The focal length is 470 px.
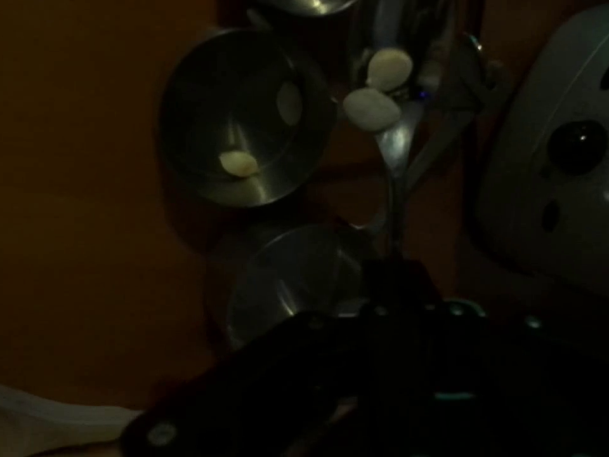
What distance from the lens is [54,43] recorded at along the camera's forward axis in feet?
0.596

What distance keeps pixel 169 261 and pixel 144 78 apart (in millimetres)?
91

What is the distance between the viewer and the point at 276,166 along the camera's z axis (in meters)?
0.217

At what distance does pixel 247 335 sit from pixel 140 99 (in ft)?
0.370

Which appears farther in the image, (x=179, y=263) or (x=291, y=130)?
(x=179, y=263)

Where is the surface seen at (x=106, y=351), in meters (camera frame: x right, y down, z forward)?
(-0.107, 0.067, 0.255)

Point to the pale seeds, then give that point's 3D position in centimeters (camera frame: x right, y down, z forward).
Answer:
[372, 110], at (2.0, -3.5, 13.8)

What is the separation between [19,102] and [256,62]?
95mm

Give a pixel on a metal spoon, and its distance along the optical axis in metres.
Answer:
[396,145], 0.144 metres

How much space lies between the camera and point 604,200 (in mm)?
210

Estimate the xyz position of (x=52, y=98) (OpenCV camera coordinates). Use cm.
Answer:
(-10.2, -5.2, 19.0)

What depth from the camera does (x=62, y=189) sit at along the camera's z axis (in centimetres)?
20.7

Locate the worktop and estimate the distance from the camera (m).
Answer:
(60, 190), 0.206 m

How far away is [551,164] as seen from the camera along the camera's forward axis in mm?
226

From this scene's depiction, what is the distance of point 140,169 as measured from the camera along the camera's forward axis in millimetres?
215

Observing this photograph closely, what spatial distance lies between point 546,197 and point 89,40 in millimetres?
220

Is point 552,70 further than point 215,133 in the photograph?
Yes

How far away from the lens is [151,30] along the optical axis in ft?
0.629

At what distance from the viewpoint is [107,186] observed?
0.213m

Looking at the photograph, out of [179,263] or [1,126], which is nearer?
[1,126]
